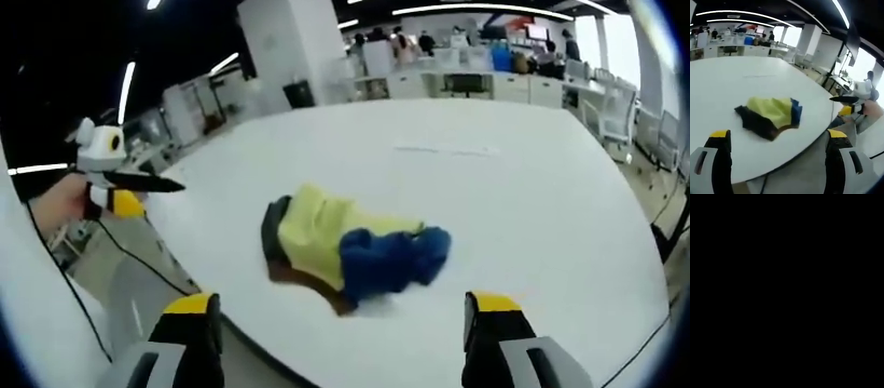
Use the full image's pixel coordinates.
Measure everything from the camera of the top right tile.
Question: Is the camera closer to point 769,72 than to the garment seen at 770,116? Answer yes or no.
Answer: no

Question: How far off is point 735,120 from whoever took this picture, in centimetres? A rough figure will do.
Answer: 29 cm

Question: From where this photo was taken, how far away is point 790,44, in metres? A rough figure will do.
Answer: 5.86 m

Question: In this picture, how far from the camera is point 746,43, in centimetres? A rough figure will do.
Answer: 195 cm

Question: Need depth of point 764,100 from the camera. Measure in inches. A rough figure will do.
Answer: 13 in

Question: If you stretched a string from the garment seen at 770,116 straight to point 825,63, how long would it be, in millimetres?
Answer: 5254 mm

